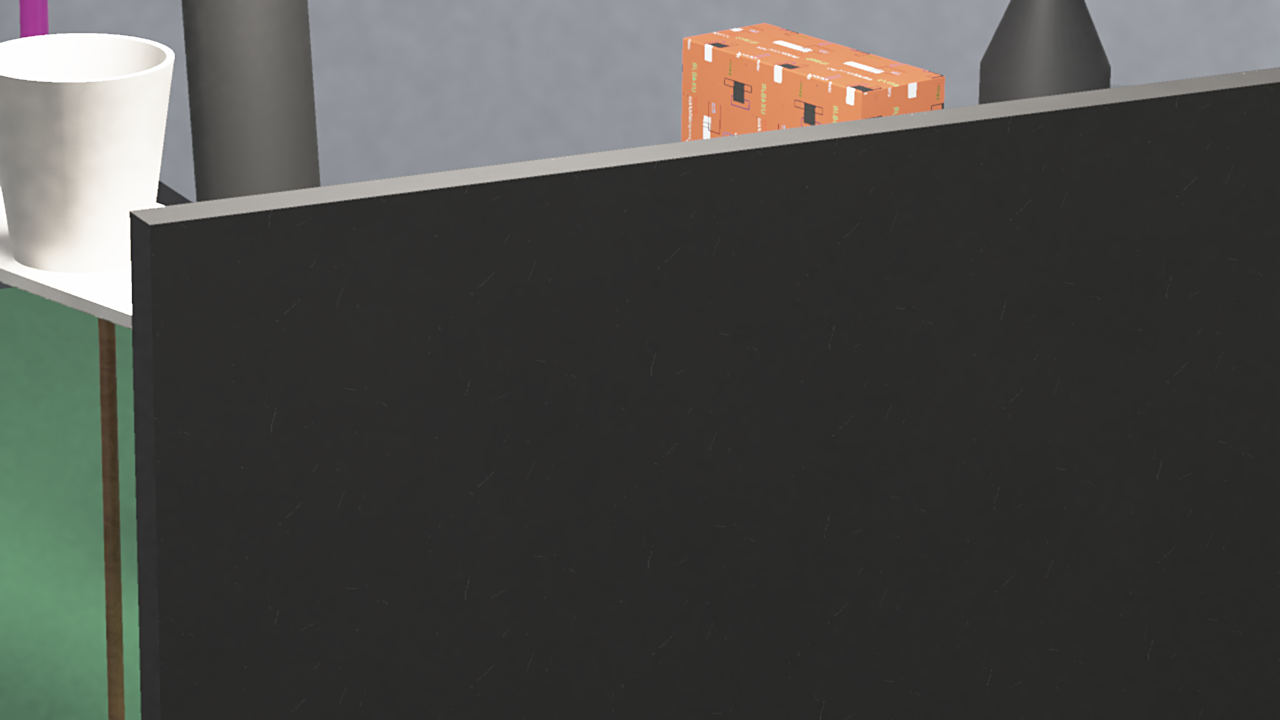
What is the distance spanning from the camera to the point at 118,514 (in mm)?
2063

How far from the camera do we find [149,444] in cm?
164.2

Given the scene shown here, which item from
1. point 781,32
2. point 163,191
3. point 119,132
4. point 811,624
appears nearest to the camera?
point 811,624

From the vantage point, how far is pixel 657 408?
173.3cm

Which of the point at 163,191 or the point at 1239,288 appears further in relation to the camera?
the point at 163,191

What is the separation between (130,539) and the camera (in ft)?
7.883

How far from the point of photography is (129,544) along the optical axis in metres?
2.395

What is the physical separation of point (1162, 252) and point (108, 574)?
53.3cm

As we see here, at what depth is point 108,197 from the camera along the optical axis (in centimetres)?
196.7

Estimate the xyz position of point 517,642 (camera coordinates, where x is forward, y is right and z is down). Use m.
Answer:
(1.733, -0.047, 0.108)

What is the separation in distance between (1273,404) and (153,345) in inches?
19.68

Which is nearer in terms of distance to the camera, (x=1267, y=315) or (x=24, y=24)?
(x=1267, y=315)

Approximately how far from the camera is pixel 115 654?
6.830ft

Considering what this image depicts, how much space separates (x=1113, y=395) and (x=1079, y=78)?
2.615 feet

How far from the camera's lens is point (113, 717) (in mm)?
2091

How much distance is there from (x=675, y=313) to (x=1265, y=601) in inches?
12.81

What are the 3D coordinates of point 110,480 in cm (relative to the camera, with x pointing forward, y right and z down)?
(205.6, -23.9, 5.4)
